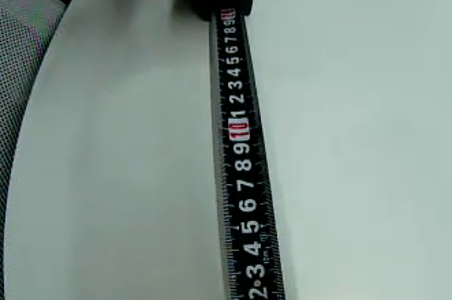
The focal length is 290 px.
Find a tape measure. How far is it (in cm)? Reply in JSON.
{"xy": [250, 244], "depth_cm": 11.9}
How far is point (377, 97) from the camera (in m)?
0.158
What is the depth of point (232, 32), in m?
0.161
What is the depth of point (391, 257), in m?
0.130
